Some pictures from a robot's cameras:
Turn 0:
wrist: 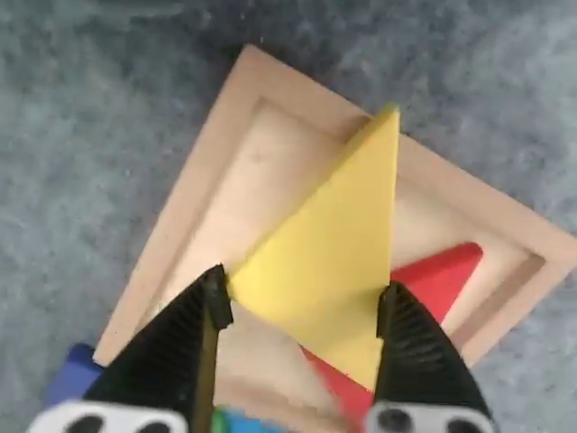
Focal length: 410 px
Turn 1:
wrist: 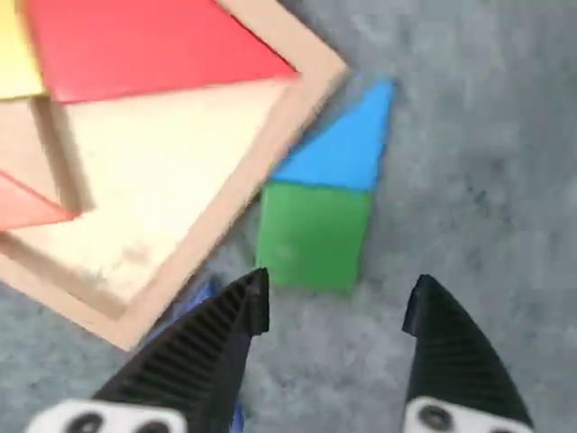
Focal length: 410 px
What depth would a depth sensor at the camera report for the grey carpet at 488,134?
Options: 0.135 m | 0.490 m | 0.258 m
0.135 m

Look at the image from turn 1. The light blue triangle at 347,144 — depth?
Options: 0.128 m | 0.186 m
0.128 m

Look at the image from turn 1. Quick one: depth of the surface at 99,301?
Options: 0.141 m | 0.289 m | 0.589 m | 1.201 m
0.141 m

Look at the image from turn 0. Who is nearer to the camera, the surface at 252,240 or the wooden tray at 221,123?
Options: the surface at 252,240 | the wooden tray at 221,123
the wooden tray at 221,123

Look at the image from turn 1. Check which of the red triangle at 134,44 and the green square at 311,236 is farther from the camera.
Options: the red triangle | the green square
the green square

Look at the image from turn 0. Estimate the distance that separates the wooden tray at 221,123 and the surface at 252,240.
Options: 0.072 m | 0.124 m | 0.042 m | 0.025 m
0.042 m

